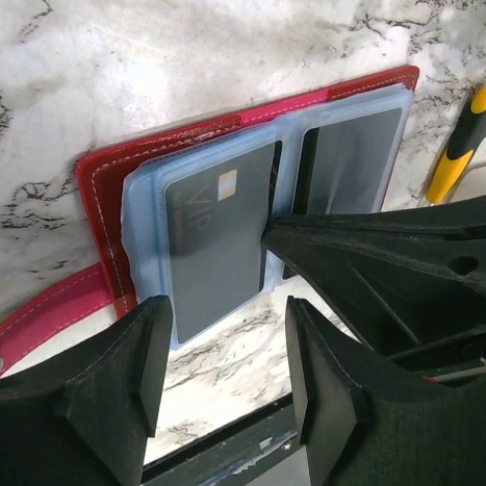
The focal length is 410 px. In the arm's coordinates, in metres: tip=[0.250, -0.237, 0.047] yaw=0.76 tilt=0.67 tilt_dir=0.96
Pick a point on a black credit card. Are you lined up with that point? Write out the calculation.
Black credit card: pixel (218, 207)
Going straight down, the gripper lands at: (194, 272)
Gap right in the picture ≈ 0.013 m
Gap up in the picture ≈ 0.026 m
Picture right, in the arm's axes = (cos(yaw), sin(yaw)) = (cos(0.76), sin(0.76)) = (0.725, 0.689)
Picture up, in the arm's axes = (-sin(yaw), cos(yaw)) = (-0.689, 0.725)
Move = gap right × picture right + gap up × picture up = 0.013 × (0.725, 0.689) + 0.026 × (-0.689, 0.725) = (-0.008, 0.028) m
Goal = tip + move = (0.250, -0.237) + (-0.008, 0.028) = (0.242, -0.209) m
Distance to move = √((-0.008)² + 0.028²) = 0.029 m
Lined up (within 0.02 m)? 0.029 ≥ 0.02, so no
